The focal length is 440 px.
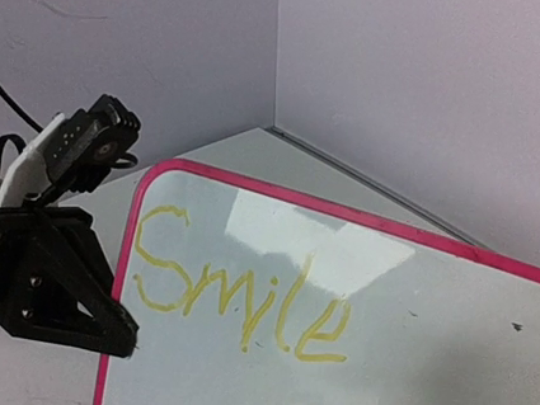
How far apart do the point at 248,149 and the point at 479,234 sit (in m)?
0.42

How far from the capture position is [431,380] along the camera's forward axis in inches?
6.11

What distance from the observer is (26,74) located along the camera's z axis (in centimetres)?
53.7

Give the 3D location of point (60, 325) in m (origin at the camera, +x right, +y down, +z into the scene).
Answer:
(-0.114, 0.066, 0.214)

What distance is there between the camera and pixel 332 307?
172 mm

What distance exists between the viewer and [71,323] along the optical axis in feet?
0.71

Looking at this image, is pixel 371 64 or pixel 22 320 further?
pixel 371 64

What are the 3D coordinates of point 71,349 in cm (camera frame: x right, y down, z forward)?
(-20.7, 15.1, 40.8)

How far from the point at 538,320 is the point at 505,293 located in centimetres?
1.8

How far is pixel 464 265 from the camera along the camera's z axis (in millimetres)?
153

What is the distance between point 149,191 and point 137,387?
103mm

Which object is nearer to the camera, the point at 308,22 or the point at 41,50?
the point at 41,50

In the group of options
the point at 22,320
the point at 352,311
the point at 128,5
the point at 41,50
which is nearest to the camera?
the point at 352,311

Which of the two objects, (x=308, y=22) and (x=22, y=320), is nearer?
(x=22, y=320)

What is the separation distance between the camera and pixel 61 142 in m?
0.21

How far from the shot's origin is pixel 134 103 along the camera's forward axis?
680 millimetres

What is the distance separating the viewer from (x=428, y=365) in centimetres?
15.6

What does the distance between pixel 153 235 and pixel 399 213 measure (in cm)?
48.0

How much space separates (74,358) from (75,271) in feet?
0.81

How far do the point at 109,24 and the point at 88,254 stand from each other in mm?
482

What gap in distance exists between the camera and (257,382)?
0.18 m

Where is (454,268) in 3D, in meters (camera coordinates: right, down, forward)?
(0.070, 0.025, 0.155)

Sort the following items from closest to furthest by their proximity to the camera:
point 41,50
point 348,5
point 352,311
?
point 352,311
point 41,50
point 348,5
